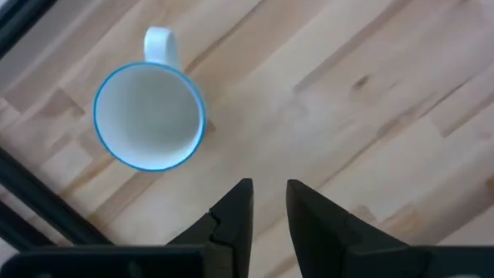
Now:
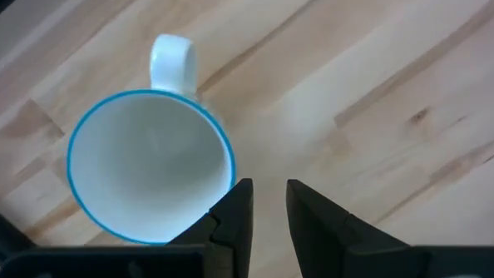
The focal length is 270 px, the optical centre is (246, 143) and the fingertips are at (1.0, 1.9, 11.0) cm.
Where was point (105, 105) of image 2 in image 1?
[113, 77]
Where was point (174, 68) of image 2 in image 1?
[159, 47]
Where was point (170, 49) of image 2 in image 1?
[156, 35]
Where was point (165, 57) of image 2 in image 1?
[154, 41]
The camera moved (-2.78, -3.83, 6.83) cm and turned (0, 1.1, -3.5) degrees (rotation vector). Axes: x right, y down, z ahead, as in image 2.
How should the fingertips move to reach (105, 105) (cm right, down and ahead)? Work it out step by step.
Match in image 1: (113, 77)
Lens distortion: small
Without the rotation = (113, 77) rotated by (0, -1.1, 3.5) degrees = (111, 68)
Disparity in y = 68 - 105 = -37 px
Pixels from centre = 68 - 143 = -75 px
Depth = (focal length * move down - pixels from centre * move ahead) / disparity = (270 * (-3.83) - (-75) * 6.83) / (-37) = (-1034.1 - (-512.25)) / (-37) = -521.85 / (-37) = 14.1 cm
Right of the camera = (x - centre x) * depth / focal length = (105 - 246) * 14.1 / 270 = -7.4 cm
Down from the camera = (y - centre y) * depth / focal length = (105 - 143) * 14.1 / 270 = -2.0 cm
Offset = (right, down, depth) - fingertips = (-7.4, -2.0, 14.1) - (1.0, 1.9, 11.0) = (-8.4, -3.9, 3.1) cm
If I closed now, would that point be between the fingertips? no
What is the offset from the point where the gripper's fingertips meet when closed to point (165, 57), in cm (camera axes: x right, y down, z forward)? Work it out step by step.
Match in image 1: (154, 41)
Lens distortion: small
Without the rotation = (154, 41) rotated by (0, -1.1, 3.5) degrees = (155, 35)
Disparity in y = 35 - 57 = -22 px
Pixels from centre = 35 - 143 = -108 px
Depth = (focal length * move down - pixels from centre * move ahead) / disparity = (270 * (-3.83) - (-108) * 6.83) / (-22) = (-1034.1 - (-737.64)) / (-22) = -296.46 / (-22) = 13.5 cm
Right of the camera = (x - centre x) * depth / focal length = (165 - 246) * 13.5 / 270 = -4.0 cm
Down from the camera = (y - centre y) * depth / focal length = (57 - 143) * 13.5 / 270 = -4.3 cm
Offset = (right, down, depth) - fingertips = (-4.0, -4.3, 13.5) - (1.0, 1.9, 11.0) = (-5.0, -6.2, 2.5) cm
If I closed now, would that point be between the fingertips? no
